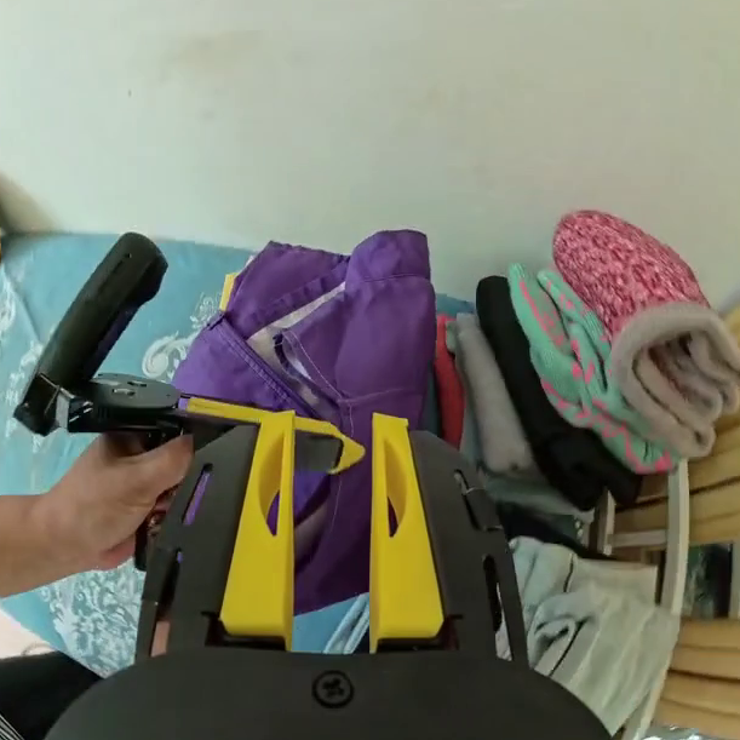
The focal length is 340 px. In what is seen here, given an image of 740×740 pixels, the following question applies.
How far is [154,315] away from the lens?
60.4 cm

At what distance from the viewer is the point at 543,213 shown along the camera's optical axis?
1.697ft

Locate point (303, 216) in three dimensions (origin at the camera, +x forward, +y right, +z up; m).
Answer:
(0.632, -0.123, 0.305)

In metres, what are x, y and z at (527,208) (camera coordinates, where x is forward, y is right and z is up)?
(0.519, 0.267, 0.275)

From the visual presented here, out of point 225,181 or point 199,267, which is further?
point 199,267

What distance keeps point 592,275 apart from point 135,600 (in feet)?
2.510

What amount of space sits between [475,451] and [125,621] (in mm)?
603

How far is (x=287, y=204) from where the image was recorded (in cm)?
61.0

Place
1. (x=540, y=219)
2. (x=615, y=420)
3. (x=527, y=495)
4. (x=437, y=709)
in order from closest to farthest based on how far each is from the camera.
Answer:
(x=437, y=709), (x=615, y=420), (x=527, y=495), (x=540, y=219)

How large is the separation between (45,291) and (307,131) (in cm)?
72.7

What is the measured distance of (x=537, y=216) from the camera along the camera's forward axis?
525mm

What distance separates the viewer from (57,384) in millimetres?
130

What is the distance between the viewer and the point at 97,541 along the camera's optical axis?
13.3 centimetres

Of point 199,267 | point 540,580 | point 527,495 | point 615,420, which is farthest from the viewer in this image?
point 199,267

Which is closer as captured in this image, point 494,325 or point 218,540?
point 218,540

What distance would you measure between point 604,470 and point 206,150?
0.795 meters

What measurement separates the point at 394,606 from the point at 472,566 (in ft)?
0.069

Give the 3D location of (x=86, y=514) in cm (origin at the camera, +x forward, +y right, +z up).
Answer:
(13.1, -15.3, -7.3)

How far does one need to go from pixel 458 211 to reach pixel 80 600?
3.032 feet

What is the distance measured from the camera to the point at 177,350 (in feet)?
1.895

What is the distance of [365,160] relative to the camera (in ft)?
1.681

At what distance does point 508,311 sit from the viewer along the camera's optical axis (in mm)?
473

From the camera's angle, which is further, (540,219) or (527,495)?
(540,219)
